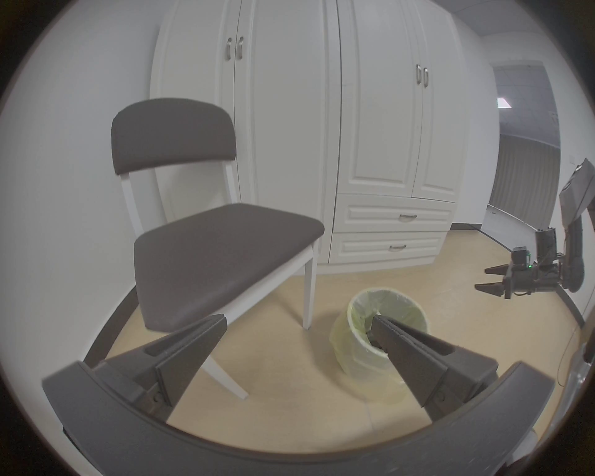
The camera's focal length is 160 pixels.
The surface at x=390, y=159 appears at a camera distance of 0.594 m.
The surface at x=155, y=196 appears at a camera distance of 0.755 m.
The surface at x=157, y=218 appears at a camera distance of 0.789 m.
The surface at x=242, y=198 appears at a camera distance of 0.640 m.
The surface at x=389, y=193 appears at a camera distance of 0.664 m.
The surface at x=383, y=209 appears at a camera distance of 0.698 m.
